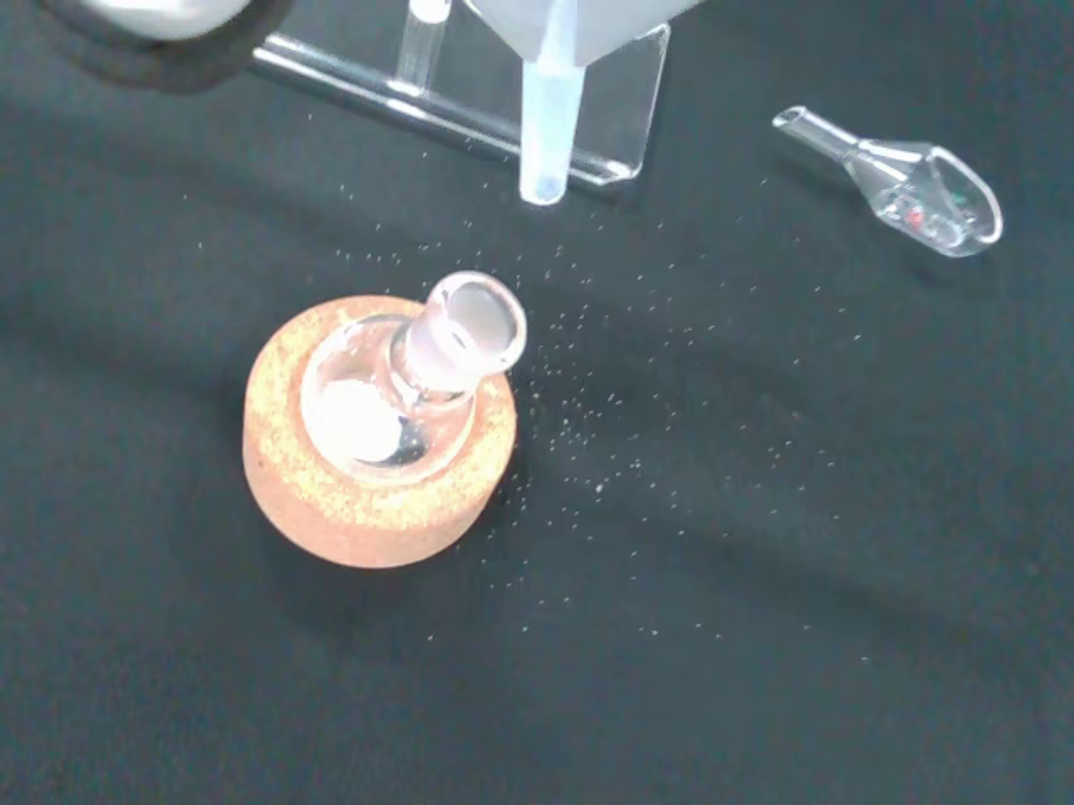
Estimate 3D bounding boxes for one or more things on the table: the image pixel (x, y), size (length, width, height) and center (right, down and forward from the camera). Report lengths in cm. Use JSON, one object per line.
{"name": "cork ring stand", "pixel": [331, 515], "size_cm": [7.7, 7.1, 3.3], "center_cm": [-5.0, 1.2, 30.9]}

